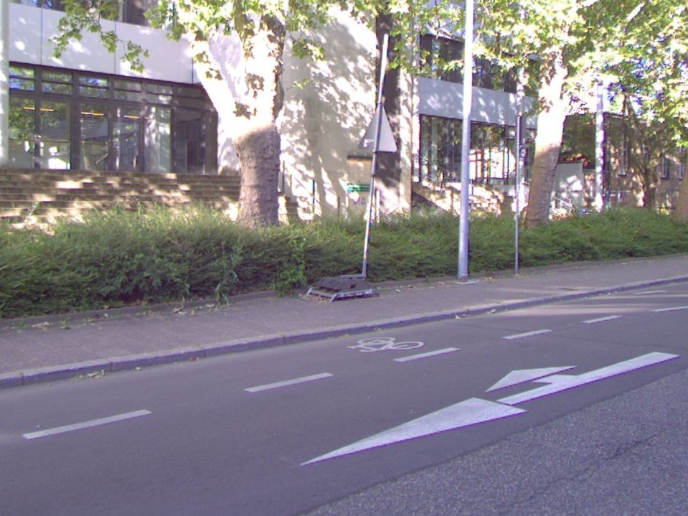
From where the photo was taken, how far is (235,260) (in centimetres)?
987

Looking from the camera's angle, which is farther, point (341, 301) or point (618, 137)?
point (618, 137)

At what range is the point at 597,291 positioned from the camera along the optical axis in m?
13.7

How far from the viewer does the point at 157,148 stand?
974 inches

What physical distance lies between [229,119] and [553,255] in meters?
8.71

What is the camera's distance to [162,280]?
30.1ft

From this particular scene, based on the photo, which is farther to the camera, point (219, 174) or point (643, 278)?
point (219, 174)

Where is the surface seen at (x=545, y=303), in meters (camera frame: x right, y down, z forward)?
(3.13, 0.68, 11.80)

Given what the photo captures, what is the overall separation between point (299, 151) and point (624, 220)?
9.65 m

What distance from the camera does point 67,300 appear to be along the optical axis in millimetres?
8477

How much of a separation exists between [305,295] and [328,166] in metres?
12.2

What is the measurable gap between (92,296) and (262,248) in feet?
8.92

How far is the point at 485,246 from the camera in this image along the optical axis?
1520 centimetres

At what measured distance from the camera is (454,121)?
1405 inches

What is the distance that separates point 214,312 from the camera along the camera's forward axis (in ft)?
30.3

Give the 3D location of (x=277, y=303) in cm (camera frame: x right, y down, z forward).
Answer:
(-96, 62, 1008)

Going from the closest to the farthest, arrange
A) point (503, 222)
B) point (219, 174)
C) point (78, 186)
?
point (78, 186) < point (503, 222) < point (219, 174)

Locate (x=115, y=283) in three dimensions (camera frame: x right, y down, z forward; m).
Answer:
(-2.91, 0.33, 8.85)

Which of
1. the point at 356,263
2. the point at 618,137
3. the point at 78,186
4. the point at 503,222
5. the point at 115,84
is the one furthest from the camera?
the point at 618,137

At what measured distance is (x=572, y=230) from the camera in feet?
57.6

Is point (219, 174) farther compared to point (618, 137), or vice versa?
point (618, 137)

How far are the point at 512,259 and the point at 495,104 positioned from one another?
23.9 m

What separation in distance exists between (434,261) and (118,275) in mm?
6631
